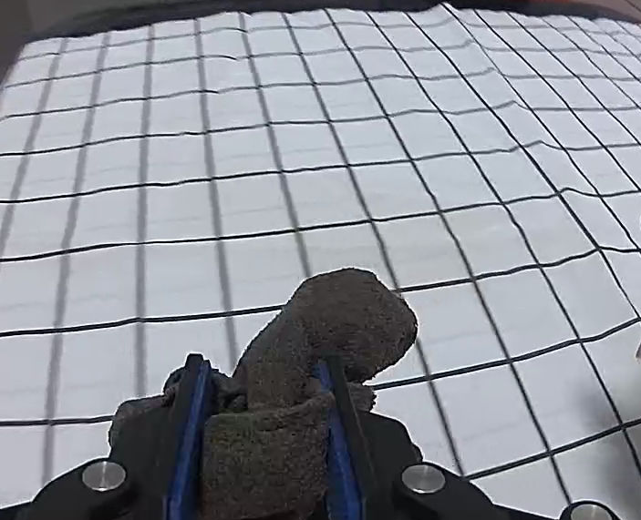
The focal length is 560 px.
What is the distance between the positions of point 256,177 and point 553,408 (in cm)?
19.7

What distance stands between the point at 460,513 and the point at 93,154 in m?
0.307

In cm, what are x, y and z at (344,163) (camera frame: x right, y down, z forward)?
(1.4, -5.6, 32.2)

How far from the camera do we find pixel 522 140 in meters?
0.346

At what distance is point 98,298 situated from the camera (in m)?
0.244

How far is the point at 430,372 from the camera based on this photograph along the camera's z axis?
0.231 m

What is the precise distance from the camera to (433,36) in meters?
0.450

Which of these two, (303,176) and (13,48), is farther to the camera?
(13,48)

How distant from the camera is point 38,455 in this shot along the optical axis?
7.44 inches

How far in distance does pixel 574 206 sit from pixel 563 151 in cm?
6.1

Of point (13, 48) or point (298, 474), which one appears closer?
point (298, 474)

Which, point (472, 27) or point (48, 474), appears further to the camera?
point (472, 27)

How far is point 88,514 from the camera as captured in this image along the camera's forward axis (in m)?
0.067

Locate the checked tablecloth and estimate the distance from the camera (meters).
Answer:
[263, 167], 0.316 meters

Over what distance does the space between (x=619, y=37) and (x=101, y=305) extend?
0.561 meters

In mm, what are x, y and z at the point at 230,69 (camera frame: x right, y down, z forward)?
(-65, -140, 390)

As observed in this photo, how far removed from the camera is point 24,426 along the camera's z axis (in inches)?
7.72

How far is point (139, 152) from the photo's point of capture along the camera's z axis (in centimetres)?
31.8

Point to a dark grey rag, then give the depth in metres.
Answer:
(309,413), 0.107 metres
